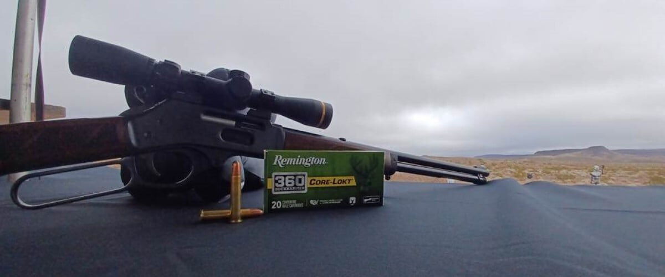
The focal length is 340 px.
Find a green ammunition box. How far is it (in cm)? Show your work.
Pixel: (322, 179)
Edges: (265, 180), (382, 177)
Apparent size = sqrt((382 - 265)^2 + (180 - 177)^2) = 117 px
Real size: about 14.0 cm
Distance from the camera = focal length * real size / apparent size = 340 * 14.0 / 117 = 40.7 cm
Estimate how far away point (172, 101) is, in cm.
36.9
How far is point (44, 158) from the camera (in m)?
0.322
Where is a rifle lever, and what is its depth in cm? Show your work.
Pixel: (66, 200)
Edges: (10, 194), (126, 185)
Apparent size = sqrt((126 - 10)^2 + (194 - 185)^2) = 116 px
Real size: about 12.2 cm
Distance from the camera = focal length * real size / apparent size = 340 * 12.2 / 116 = 35.8 cm
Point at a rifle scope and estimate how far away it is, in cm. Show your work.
Pixel: (187, 81)
Edges: (69, 53), (330, 117)
Apparent size = sqrt((330 - 69)^2 + (117 - 53)^2) = 269 px
Real size: about 28.3 cm
Distance from the camera = focal length * real size / apparent size = 340 * 28.3 / 269 = 35.8 cm
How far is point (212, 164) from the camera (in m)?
0.397
